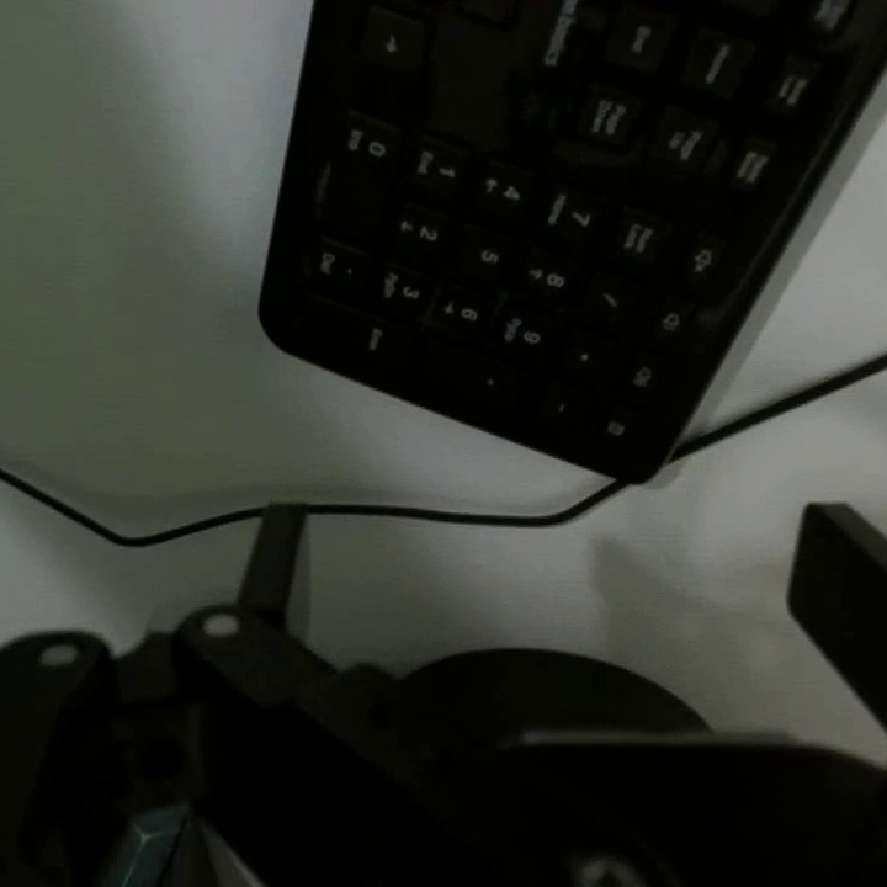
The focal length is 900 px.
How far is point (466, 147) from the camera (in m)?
0.240
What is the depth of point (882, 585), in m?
0.132
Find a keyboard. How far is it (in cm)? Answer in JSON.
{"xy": [564, 152], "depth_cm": 23.4}
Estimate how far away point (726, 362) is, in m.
0.278
